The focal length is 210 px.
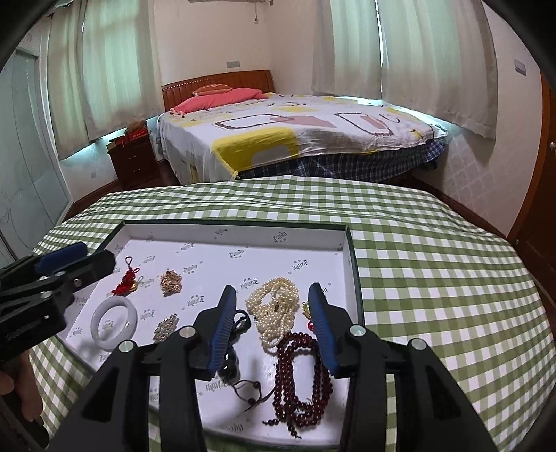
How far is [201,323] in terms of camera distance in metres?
0.082

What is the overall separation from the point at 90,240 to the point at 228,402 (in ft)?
1.304

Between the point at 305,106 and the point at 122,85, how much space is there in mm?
1988

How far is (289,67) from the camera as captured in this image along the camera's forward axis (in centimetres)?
186.4

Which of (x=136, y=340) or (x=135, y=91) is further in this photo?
(x=135, y=91)

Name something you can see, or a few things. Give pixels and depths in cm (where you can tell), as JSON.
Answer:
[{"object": "pale bangle", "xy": [112, 322]}, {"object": "pearl necklace", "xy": [276, 307]}, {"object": "dark cord bracelet", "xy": [250, 391]}, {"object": "red knotted charm", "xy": [128, 277], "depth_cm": 21.1}]

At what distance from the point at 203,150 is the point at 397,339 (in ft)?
1.735

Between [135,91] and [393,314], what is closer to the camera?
[393,314]

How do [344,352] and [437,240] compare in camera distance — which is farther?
[437,240]

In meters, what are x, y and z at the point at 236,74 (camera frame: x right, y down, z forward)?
(-0.411, -1.984, 1.977)

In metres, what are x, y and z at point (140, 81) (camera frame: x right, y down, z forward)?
(-1.358, -1.639, 1.437)

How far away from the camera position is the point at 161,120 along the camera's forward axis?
160.2 cm

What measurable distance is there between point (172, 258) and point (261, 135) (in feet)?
1.189

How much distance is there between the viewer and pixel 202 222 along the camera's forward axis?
0.838ft

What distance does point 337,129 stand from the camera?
581mm

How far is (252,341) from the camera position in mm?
168

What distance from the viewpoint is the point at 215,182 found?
471mm

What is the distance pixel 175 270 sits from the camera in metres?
0.239
